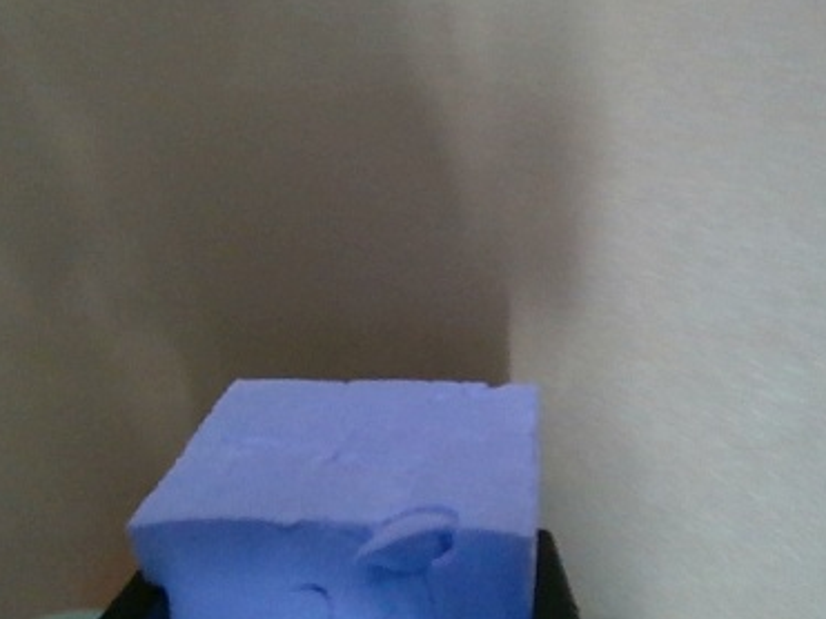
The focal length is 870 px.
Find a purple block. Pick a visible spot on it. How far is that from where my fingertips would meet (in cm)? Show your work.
Where the fingertips would meet: at (360, 598), depth ≈ 16.4 cm
Purple block: at (335, 539), depth ≈ 12.4 cm
Ahead = object depth − fingertip depth = 12.4 − 16.4 = -4.0 cm
Right of the fingertips ≈ -0.1 cm
Down from the fingertips ≈ -2.4 cm
Straight-line distance = √(ahead² + right² + down²) = √((-4.0)² + (-0.1)² + (-2.4)²) = 4.7 cm
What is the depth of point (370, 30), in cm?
17.6
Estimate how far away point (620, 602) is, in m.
0.209
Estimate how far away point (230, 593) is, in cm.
12.7
